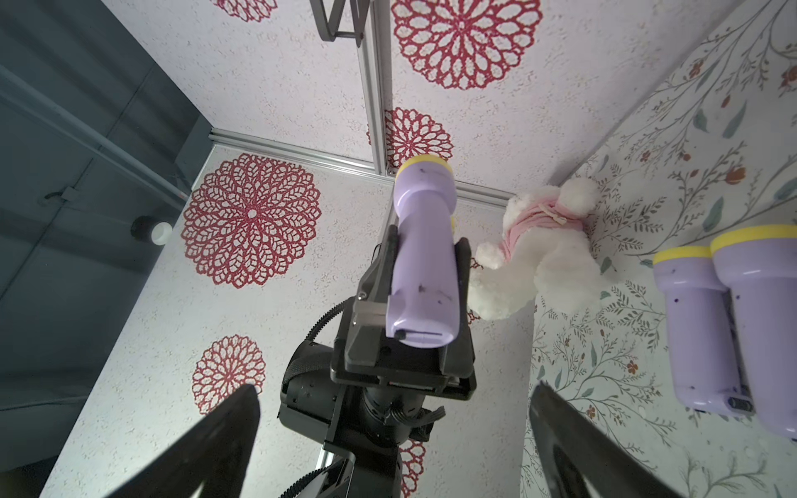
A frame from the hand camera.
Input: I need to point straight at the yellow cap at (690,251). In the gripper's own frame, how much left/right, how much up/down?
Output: 25.0 cm right; 2.3 cm down.
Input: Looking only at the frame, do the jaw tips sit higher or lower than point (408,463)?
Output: Higher.
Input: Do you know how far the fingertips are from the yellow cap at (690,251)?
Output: Approximately 29.2 cm.
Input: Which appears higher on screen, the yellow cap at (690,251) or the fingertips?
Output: The yellow cap at (690,251).
